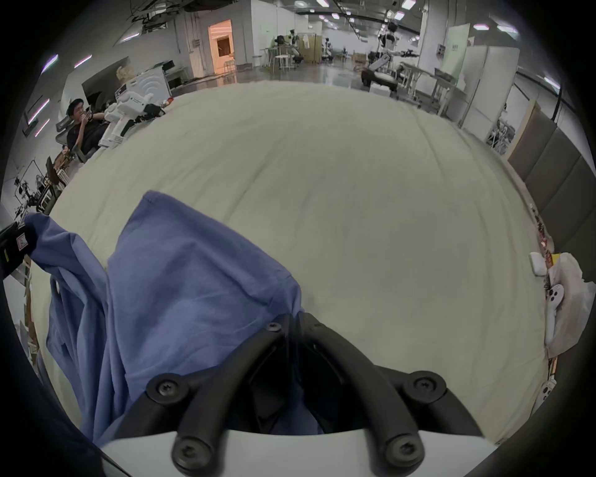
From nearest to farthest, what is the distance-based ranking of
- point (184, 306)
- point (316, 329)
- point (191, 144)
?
point (316, 329) → point (184, 306) → point (191, 144)

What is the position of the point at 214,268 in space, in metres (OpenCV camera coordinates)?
(-0.068, 0.024, 0.132)

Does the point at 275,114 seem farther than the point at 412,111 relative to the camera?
No

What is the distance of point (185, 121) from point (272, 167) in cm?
34.2

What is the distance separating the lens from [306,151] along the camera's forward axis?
8.26 inches

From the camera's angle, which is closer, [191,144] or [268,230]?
[268,230]

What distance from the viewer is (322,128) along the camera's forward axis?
246mm

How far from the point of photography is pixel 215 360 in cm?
9.6

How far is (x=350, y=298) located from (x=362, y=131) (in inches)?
10.58

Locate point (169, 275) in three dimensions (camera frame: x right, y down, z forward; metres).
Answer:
(-0.111, 0.032, 0.125)

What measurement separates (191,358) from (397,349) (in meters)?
0.152

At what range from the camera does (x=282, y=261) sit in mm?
136

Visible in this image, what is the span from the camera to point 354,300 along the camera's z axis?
12.1 centimetres

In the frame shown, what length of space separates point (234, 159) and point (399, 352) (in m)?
0.265

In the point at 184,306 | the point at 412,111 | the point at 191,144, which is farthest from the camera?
the point at 412,111

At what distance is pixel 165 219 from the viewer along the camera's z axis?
6.14 inches

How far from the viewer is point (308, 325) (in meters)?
0.082

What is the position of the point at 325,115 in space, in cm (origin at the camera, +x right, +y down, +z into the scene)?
(5.1, -23.4, 27.9)

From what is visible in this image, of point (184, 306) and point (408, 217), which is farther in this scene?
point (408, 217)

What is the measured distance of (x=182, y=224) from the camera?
5.99 inches

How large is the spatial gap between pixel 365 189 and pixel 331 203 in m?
0.046

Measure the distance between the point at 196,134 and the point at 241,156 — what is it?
15.0 cm

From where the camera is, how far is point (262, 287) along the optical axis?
123 millimetres
